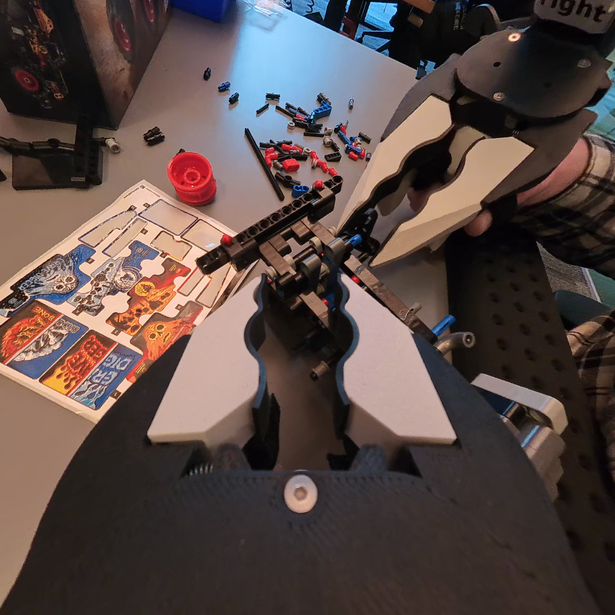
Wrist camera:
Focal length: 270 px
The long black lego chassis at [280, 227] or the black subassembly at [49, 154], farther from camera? Looks like the black subassembly.
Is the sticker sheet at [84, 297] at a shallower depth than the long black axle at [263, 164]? yes
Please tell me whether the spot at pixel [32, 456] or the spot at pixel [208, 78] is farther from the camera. The spot at pixel [208, 78] sits farther back.
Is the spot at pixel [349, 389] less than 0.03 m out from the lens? no
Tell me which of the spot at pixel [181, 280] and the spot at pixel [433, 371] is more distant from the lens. My answer is the spot at pixel [181, 280].
